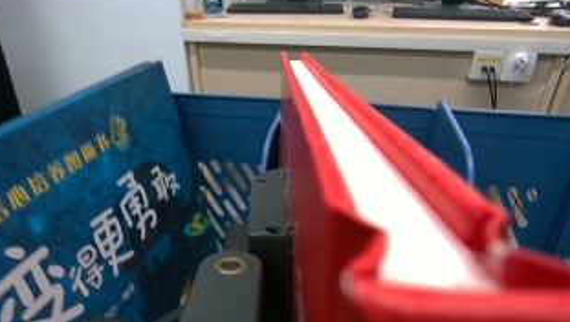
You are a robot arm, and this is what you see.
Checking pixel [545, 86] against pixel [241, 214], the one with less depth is pixel [241, 214].
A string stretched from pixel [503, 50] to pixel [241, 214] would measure 4.0 ft.
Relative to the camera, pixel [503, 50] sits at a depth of 4.0 ft.
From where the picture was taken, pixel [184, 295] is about 0.8 ft away.
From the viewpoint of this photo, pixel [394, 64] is 4.2 ft away.
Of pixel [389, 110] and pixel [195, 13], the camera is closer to pixel [389, 110].
